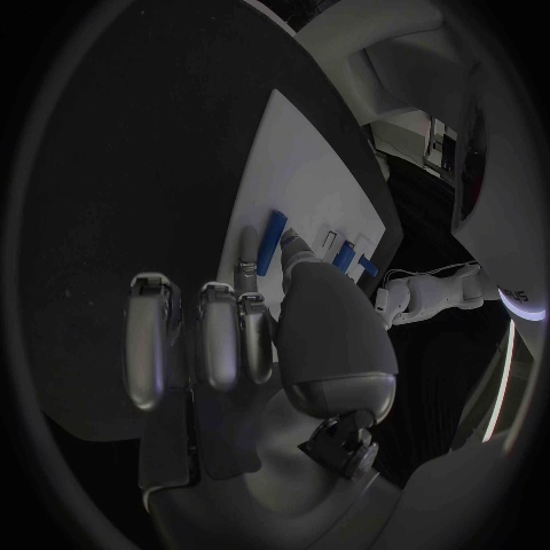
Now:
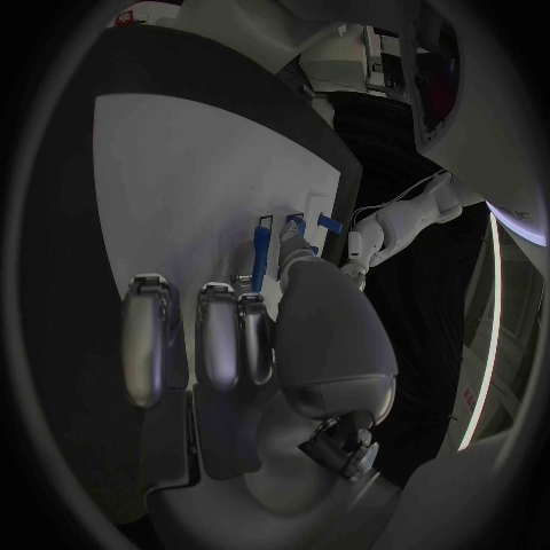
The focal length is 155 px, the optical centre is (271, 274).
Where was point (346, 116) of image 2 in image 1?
[400, 183]
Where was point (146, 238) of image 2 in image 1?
[264, 193]
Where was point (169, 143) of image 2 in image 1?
[299, 145]
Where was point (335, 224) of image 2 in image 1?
[372, 267]
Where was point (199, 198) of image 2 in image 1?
[301, 192]
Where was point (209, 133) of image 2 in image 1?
[320, 154]
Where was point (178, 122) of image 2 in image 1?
[308, 136]
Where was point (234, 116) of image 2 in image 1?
[335, 152]
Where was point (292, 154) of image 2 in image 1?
[358, 196]
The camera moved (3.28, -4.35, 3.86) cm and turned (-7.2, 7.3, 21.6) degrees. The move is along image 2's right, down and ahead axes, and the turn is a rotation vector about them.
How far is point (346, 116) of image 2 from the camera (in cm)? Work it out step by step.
In image 1: (400, 183)
Lens distortion: too large to triangulate
Estimated depth: about 88.1 cm
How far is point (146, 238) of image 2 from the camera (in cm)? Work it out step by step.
In image 1: (264, 193)
Lens distortion: too large to triangulate
Estimated depth: about 7.5 cm
